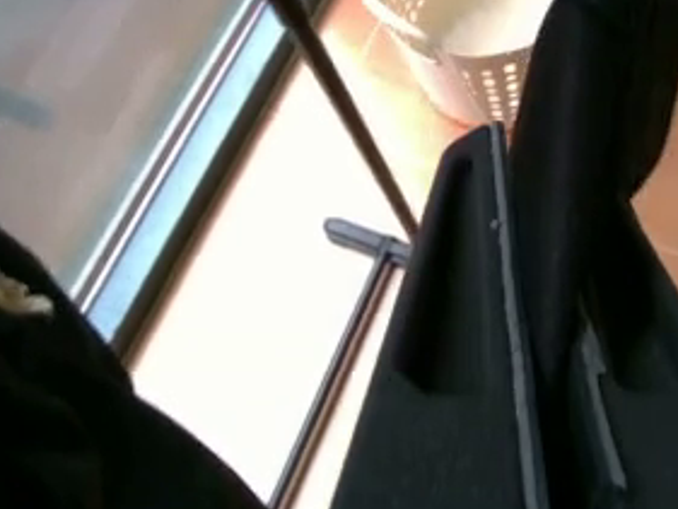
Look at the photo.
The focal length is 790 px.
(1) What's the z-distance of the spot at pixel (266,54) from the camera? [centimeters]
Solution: 154.6
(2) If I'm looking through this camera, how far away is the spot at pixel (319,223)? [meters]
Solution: 1.440
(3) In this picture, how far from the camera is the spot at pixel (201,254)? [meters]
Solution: 1.494
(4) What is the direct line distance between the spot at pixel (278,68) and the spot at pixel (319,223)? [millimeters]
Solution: 350
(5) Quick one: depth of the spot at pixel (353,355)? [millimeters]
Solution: 1330
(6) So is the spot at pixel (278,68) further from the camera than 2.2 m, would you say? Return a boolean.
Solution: false
